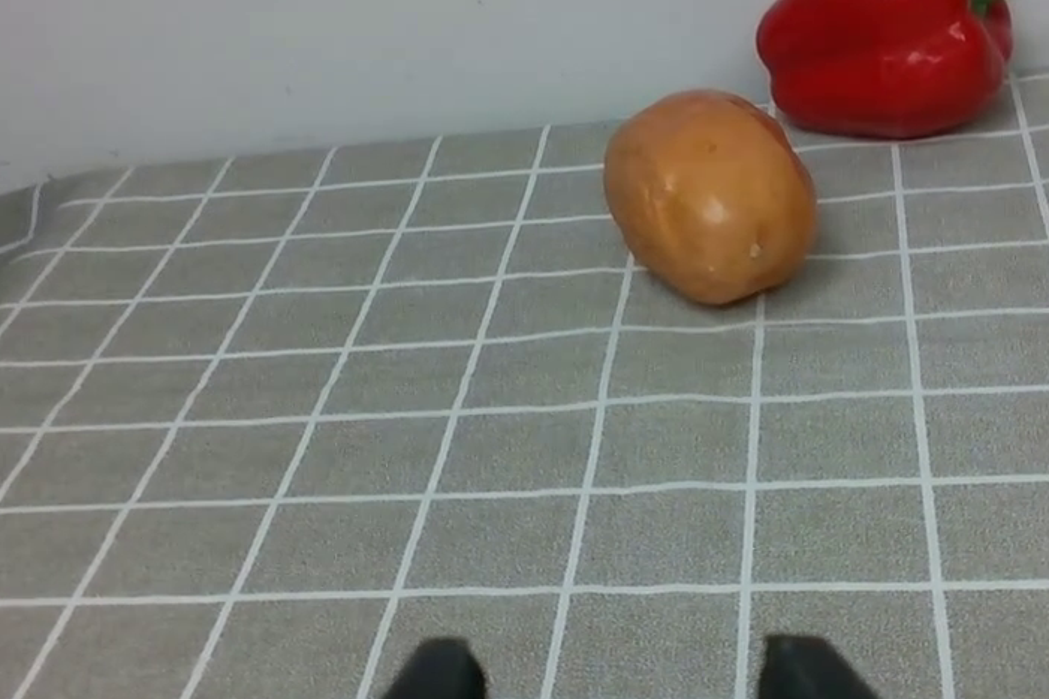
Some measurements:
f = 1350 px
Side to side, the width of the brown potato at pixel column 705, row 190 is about 0.06 metres.
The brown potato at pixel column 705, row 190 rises 0.05 metres from the counter.
